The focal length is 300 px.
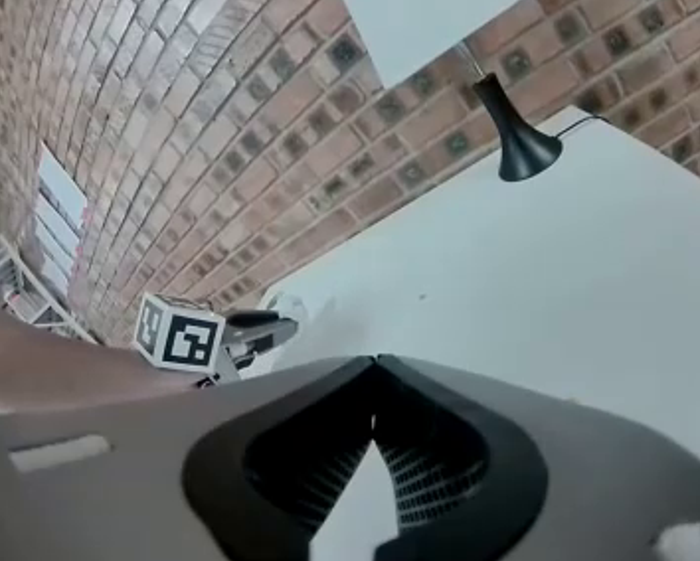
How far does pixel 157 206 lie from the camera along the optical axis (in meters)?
0.75

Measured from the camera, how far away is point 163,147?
2.002 feet

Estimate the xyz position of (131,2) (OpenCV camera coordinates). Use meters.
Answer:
(-0.487, -0.545, 0.382)

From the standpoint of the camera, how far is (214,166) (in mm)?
613

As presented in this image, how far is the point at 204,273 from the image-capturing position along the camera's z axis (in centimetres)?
88.3

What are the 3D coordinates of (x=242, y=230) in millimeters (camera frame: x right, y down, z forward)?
(-269, -118, 719)

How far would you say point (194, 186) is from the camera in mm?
665

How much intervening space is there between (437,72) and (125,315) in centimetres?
163.8

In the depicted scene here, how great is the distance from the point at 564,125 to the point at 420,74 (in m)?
0.24

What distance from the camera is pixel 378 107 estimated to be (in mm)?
444

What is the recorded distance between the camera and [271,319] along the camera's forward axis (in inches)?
17.14

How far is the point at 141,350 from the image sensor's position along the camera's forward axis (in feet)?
0.99

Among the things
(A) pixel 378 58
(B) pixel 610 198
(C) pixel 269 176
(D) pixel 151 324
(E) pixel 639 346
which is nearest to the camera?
(E) pixel 639 346

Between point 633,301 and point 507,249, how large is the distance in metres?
0.14

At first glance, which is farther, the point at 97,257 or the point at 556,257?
the point at 97,257

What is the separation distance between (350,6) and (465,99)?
0.809 feet

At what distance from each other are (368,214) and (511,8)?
45.0 centimetres

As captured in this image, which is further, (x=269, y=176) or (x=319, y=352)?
(x=269, y=176)

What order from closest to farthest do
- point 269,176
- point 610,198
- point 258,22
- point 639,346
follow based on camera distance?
1. point 639,346
2. point 610,198
3. point 258,22
4. point 269,176

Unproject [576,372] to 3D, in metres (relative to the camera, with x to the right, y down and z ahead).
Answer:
(0.146, 0.068, 0.168)

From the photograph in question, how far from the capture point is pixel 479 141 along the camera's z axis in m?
0.44

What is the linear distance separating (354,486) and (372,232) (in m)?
0.44

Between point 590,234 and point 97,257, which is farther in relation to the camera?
point 97,257
